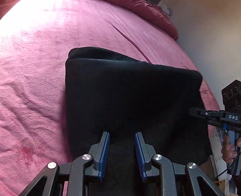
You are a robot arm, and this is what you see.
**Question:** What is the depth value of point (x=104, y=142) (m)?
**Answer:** 0.102 m

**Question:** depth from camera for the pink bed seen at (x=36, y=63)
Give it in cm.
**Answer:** 17.9 cm

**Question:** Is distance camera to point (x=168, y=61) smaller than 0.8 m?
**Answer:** Yep

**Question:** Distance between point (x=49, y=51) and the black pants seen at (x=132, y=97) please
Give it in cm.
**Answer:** 20.9 cm

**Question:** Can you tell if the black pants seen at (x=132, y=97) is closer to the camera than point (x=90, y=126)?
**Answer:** Nope

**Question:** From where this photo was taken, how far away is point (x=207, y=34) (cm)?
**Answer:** 142.1 cm

